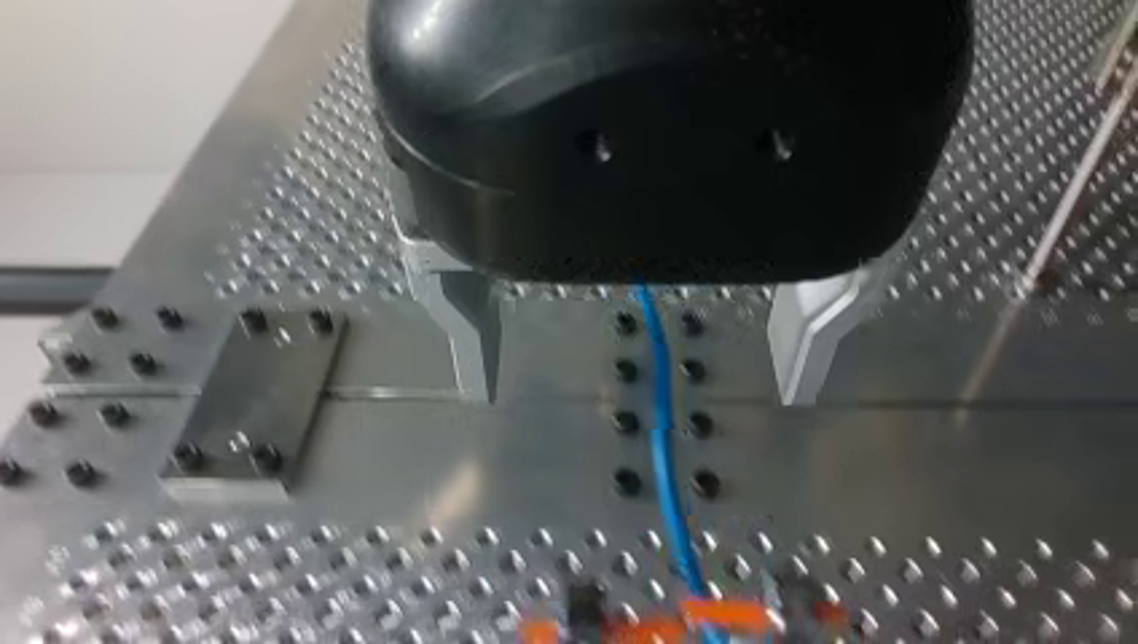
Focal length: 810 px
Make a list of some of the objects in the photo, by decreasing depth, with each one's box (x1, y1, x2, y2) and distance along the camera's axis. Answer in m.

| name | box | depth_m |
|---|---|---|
| thin metal rod | [0, 268, 113, 317] | 0.447 |
| black bolt | [91, 306, 118, 330] | 0.377 |
| black bolt | [156, 306, 185, 330] | 0.376 |
| black bolt | [615, 311, 639, 338] | 0.374 |
| black bolt | [309, 309, 335, 335] | 0.370 |
| black bolt | [239, 309, 268, 335] | 0.368 |
| black bolt | [129, 352, 158, 376] | 0.357 |
| black bolt | [679, 360, 706, 384] | 0.355 |
| black bolt | [27, 400, 59, 427] | 0.336 |
| black bolt | [99, 402, 132, 429] | 0.336 |
| black bolt | [612, 411, 641, 435] | 0.335 |
| black bolt | [687, 411, 714, 440] | 0.333 |
| black bolt | [0, 459, 24, 488] | 0.317 |
| black bolt | [64, 459, 99, 488] | 0.315 |
| black bolt | [612, 467, 641, 496] | 0.315 |
| black bolt | [250, 443, 284, 475] | 0.314 |
| black bolt | [172, 443, 207, 472] | 0.313 |
| black bolt | [690, 470, 722, 499] | 0.313 |
| blue cable | [636, 284, 730, 644] | 0.295 |

